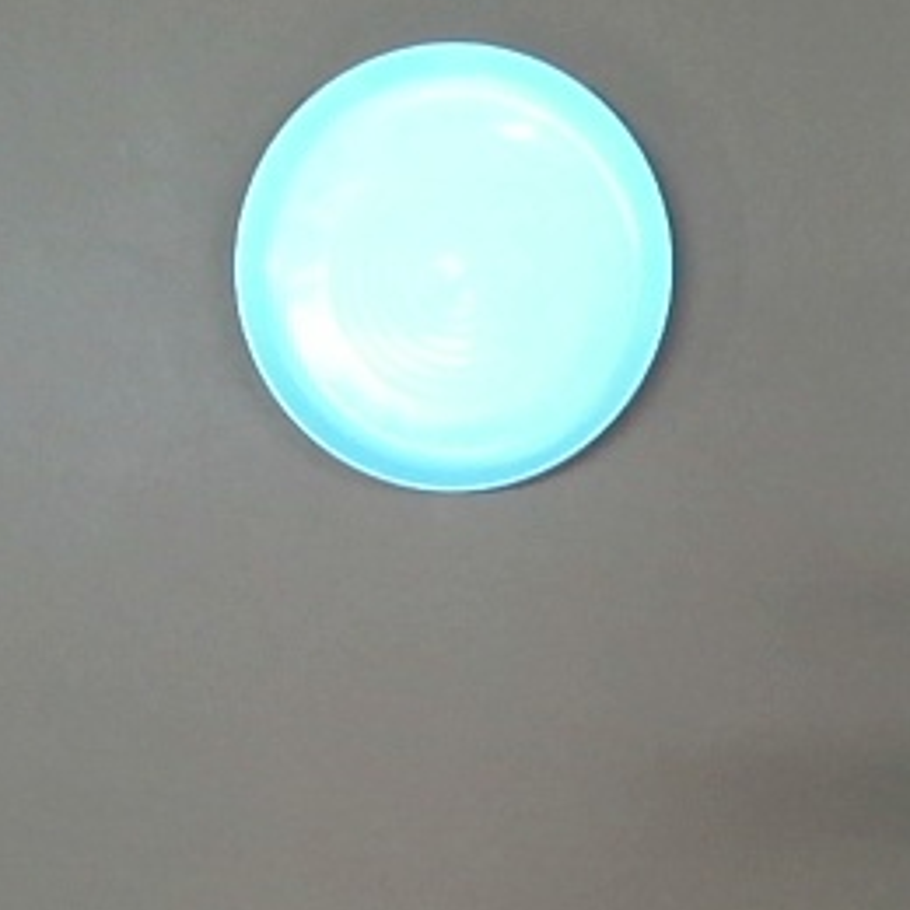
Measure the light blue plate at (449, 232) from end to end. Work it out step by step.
True span: about 18.6 cm
Endpoints: (453, 43), (453, 488)
Span in the image = 488 - 43 = 445 px
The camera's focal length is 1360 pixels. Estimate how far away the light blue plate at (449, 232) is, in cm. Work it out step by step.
Distance from the camera = focal length * true span / span in the image = 1360 * 18.6 / 445 = 56.8 cm
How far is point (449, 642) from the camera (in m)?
0.612
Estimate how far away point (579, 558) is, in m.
0.603
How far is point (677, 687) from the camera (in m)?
0.609
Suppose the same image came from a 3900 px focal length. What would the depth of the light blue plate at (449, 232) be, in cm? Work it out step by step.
Distance from the camera = focal length * true span / span in the image = 3900 * 18.6 / 445 = 163.0 cm
